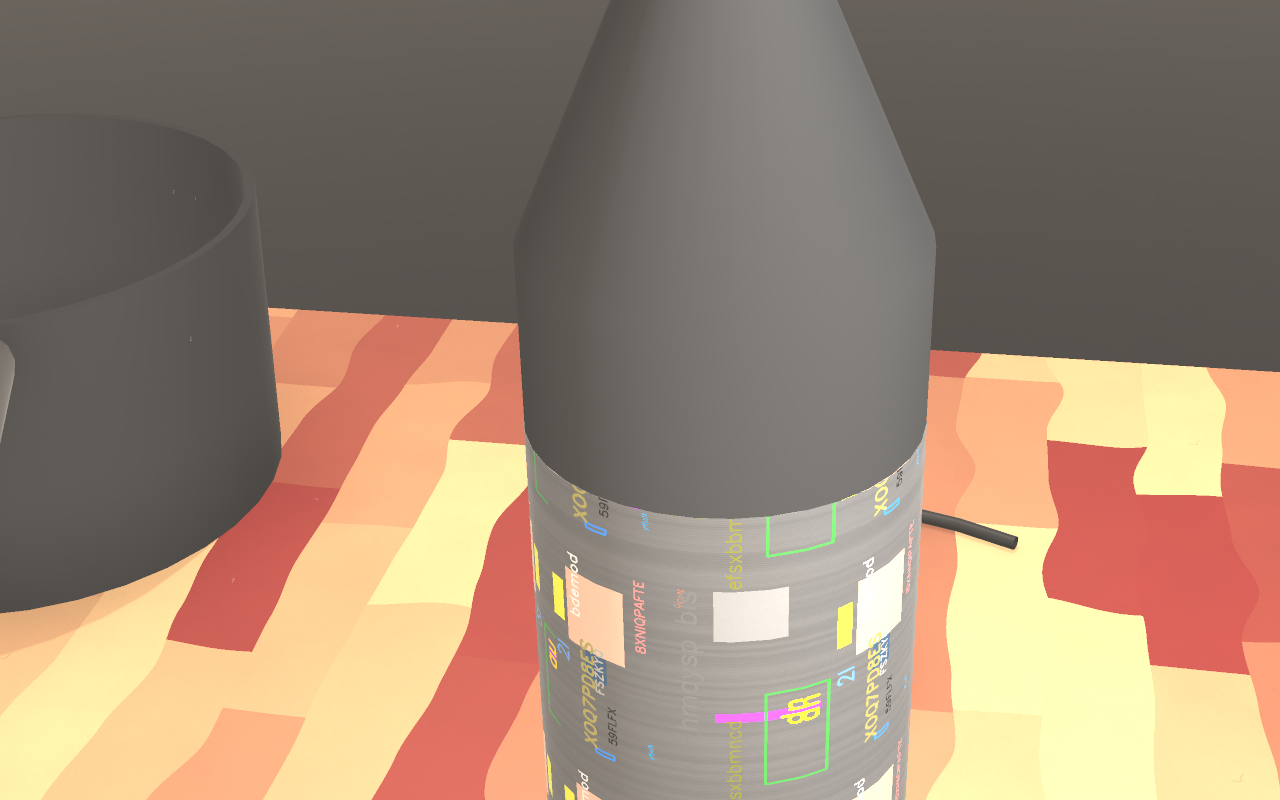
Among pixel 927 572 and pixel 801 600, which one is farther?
pixel 927 572

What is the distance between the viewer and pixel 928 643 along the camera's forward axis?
1.788 feet

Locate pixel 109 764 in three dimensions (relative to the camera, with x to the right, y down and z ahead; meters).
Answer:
(-0.141, 0.097, 0.507)

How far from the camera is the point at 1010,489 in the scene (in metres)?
0.615

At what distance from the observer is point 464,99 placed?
2905mm

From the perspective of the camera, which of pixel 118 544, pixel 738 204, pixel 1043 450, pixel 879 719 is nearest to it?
pixel 738 204

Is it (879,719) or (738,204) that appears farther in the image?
(879,719)

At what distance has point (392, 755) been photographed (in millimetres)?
508

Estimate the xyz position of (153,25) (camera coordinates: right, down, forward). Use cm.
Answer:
(-83.0, -63.9, 325.7)

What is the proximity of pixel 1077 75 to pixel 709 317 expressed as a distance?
2.745 metres

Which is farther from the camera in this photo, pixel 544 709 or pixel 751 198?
pixel 544 709

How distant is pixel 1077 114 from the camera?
2.788 metres

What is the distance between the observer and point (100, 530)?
1.861ft

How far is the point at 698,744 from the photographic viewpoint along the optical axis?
35.4 cm

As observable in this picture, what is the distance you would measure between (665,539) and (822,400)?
3.8cm

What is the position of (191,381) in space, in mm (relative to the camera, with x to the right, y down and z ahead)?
(-134, -6, 571)

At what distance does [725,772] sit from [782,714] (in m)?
0.016

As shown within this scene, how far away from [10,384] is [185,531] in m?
0.093

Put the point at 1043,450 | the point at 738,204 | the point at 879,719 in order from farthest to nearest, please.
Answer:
1. the point at 1043,450
2. the point at 879,719
3. the point at 738,204

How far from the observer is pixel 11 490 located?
0.549m

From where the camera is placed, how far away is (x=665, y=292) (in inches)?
12.29

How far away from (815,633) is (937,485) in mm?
282

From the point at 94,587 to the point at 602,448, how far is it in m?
0.295
